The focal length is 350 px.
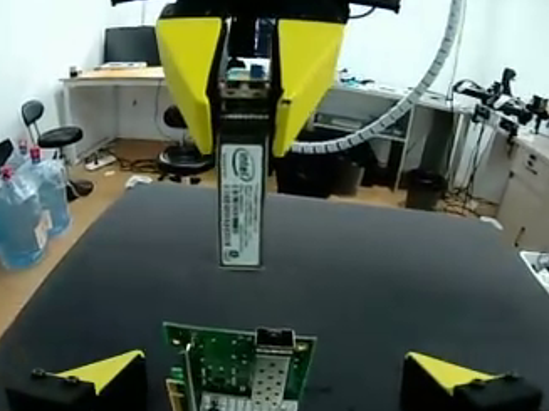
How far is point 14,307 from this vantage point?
46.78 inches

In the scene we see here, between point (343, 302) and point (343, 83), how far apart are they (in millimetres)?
2181

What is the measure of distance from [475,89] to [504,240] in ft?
6.217

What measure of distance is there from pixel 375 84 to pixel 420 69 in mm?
509

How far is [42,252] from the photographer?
150.5cm

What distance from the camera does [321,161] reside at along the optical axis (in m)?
2.348

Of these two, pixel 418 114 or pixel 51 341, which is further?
pixel 418 114

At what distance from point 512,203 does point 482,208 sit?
2.100ft

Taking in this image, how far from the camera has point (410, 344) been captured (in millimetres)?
324

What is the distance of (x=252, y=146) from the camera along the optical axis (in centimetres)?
11.5

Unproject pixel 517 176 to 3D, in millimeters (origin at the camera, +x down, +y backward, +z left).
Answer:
(-185, -1661, -1381)

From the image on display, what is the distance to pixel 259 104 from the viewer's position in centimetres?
11.5

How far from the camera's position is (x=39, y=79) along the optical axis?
6.533ft

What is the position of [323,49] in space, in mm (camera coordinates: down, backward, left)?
(-60, -125, -18)

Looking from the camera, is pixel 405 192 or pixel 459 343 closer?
pixel 459 343

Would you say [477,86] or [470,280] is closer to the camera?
[470,280]

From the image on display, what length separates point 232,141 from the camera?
0.375 feet
